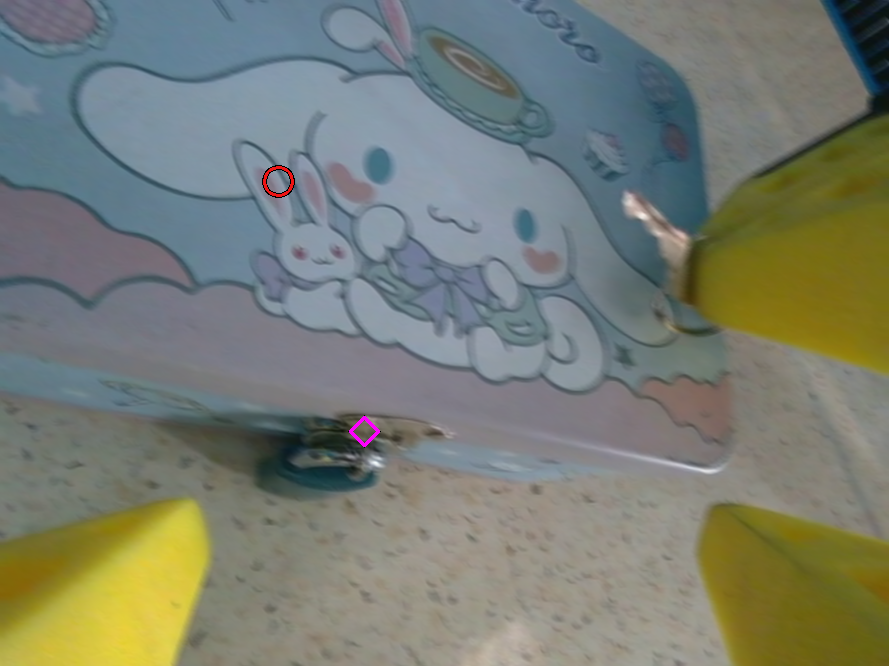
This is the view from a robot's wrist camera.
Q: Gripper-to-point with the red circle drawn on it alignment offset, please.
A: Left 1in; up 2in
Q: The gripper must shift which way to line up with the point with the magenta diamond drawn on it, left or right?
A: Left
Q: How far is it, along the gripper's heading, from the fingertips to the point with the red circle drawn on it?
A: About 1in
